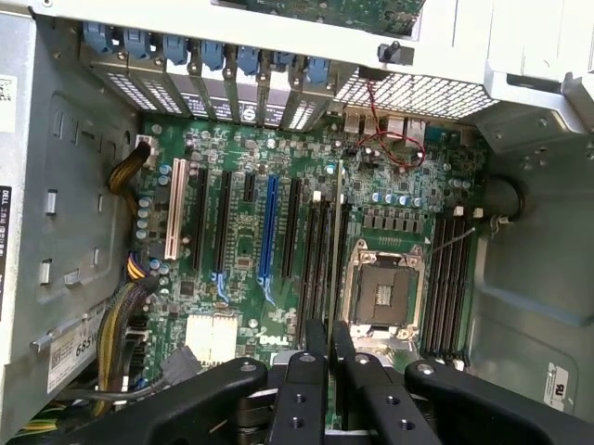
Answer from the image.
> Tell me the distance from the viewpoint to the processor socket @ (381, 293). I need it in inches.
Somewhere near 13.9 inches.
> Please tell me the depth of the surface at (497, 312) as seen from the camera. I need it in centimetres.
The surface at (497, 312) sits about 33.6 centimetres away.
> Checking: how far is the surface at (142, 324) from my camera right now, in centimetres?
About 31.8 centimetres.
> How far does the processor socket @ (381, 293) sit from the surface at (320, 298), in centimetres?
Just about 6.1 centimetres.
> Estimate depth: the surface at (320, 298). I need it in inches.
13.6 inches.
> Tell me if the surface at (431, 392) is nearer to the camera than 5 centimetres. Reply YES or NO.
NO.
